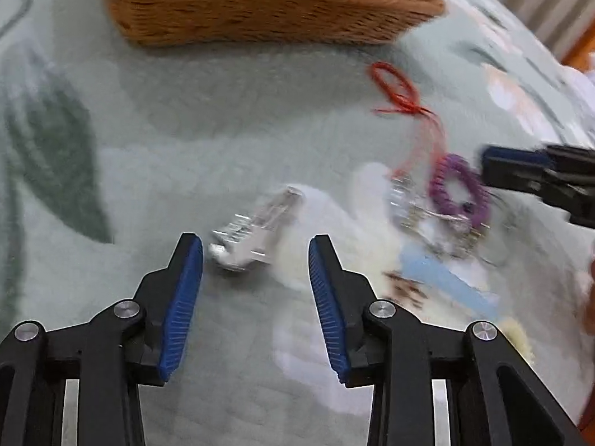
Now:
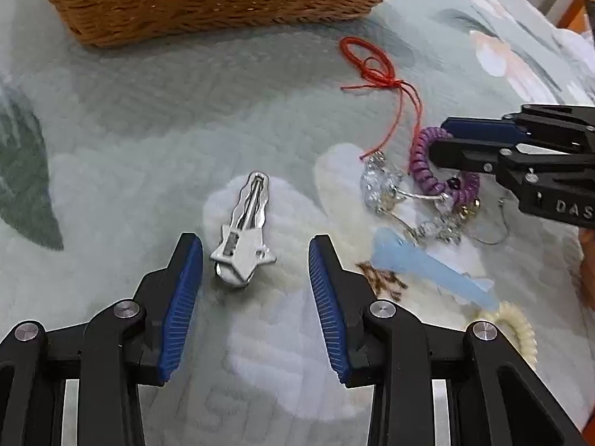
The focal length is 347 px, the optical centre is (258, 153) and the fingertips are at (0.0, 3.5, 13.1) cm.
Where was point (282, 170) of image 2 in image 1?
[323, 183]
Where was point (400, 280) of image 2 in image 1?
[421, 291]
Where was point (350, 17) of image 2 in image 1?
[378, 42]
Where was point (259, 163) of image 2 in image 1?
[303, 175]
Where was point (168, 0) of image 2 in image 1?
[224, 9]
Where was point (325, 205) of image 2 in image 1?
[360, 219]
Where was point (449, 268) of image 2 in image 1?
[463, 281]
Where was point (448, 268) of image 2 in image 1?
[462, 282]
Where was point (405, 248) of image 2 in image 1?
[425, 262]
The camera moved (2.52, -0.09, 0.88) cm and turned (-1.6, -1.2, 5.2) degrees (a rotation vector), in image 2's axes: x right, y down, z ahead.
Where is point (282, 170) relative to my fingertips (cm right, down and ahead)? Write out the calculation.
In image 1: (323, 183)
Lens distortion: small
Without the rotation = (323, 183) rotated by (1.6, 1.2, -5.2) degrees = (332, 167)
Disparity in x = 332 - 282 = 50 px
Pixels from centre = 332 - 258 = 74 px
Depth = (focal length * move right - pixels from centre * move ahead) / disparity = (347 * 2.52 - 74 * 0.88) / 50 = (874.44 - 65.12) / 50 = 809.32 / 50 = 16.2 cm
Right of the camera = (x - centre x) * depth / focal length = (282 - 258) * 16.2 / 347 = 1.1 cm
Down from the camera = (y - centre y) * depth / focal length = (170 - 153) * 16.2 / 347 = 0.8 cm
From the fingertips = (right, down, depth) - fingertips = (1.1, 0.8, 16.2) - (0.0, 3.5, 13.1) = (1.1, -2.7, 3.1) cm
Would closing now pinch that exact spot? no
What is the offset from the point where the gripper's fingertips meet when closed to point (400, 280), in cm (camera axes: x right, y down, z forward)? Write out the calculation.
In image 1: (421, 291)
Lens distortion: too large to triangulate
Estimated depth ≈ 13.8 cm
Right of the camera ≈ 6.4 cm
Down from the camera ≈ 5.7 cm
From the fingertips = (right, down, depth) - fingertips = (6.4, 5.7, 13.8) - (0.0, 3.5, 13.1) = (6.4, 2.2, 0.7) cm
Would closing now pinch that exact spot? no
